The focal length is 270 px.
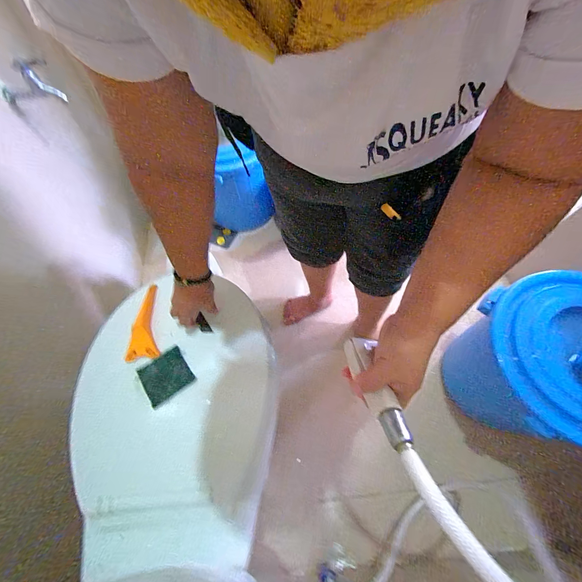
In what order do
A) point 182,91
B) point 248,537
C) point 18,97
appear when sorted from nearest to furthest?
point 182,91, point 248,537, point 18,97

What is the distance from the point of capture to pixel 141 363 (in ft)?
1.597

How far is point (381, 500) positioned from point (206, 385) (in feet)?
1.946

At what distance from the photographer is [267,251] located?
1.176m

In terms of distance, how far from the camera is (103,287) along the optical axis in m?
0.929

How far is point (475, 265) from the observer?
252 millimetres

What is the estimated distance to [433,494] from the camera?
0.697 feet

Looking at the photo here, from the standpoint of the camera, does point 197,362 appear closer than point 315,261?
Yes

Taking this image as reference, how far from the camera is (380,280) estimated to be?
660 millimetres

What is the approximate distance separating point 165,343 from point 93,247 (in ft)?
2.140

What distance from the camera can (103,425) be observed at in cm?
44.6

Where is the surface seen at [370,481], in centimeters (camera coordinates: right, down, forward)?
(22.0, 52.1, 74.6)

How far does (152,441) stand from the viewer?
43.1cm

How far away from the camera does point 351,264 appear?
2.245 ft

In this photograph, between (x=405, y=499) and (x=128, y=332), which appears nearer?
(x=128, y=332)

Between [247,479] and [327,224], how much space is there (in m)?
0.534

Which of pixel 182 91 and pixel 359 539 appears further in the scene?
pixel 359 539

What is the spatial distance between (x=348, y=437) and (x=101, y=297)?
0.904m

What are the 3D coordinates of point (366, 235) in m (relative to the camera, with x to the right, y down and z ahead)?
(0.177, -0.128, 0.632)

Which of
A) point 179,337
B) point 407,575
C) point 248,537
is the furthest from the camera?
point 407,575

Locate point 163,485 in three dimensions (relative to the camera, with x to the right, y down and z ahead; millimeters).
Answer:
(-192, 293, 414)

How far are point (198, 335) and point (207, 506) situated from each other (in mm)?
265

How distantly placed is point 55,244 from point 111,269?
8.03 inches
